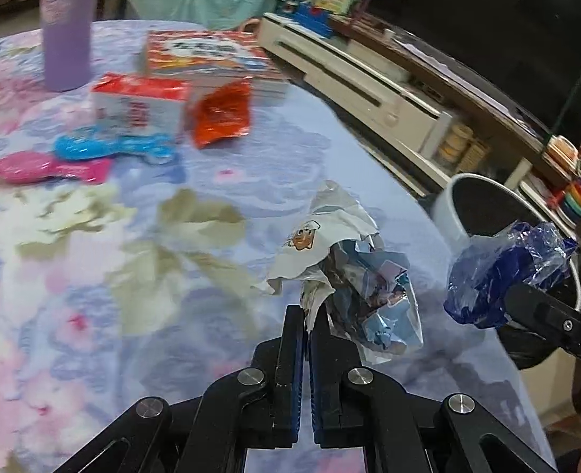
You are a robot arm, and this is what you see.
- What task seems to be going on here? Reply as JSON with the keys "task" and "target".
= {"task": "clearing rubbish off the table", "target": "round bin"}
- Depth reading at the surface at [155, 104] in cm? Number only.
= 23.4
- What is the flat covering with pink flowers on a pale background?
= A floral tablecloth
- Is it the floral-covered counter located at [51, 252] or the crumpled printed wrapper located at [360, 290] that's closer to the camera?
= crumpled printed wrapper
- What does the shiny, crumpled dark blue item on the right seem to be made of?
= Thin plastic or foil
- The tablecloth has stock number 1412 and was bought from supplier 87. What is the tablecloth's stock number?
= 1412
